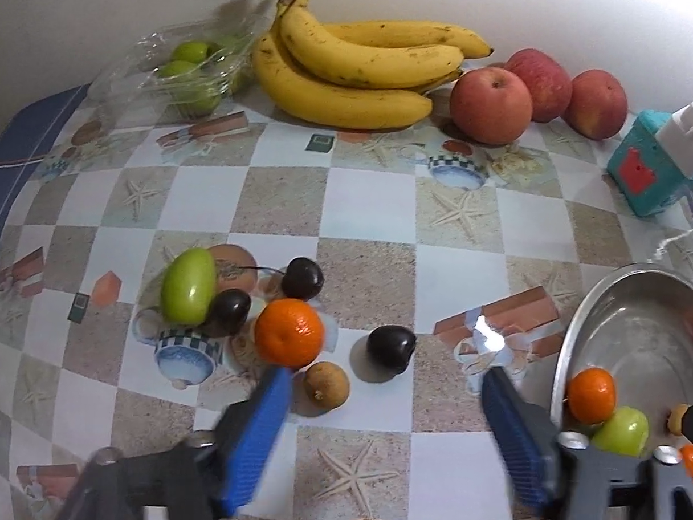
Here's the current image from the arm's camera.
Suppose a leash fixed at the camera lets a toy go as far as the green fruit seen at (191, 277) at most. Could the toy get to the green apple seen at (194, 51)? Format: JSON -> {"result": "no"}
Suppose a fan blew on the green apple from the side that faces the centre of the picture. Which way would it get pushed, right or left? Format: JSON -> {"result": "left"}
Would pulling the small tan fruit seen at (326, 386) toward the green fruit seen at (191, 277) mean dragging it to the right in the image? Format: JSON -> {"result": "no"}
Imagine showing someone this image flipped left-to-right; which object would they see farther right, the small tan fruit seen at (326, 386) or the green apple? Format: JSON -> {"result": "the green apple"}
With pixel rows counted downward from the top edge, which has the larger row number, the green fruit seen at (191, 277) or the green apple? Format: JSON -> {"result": "the green fruit"}
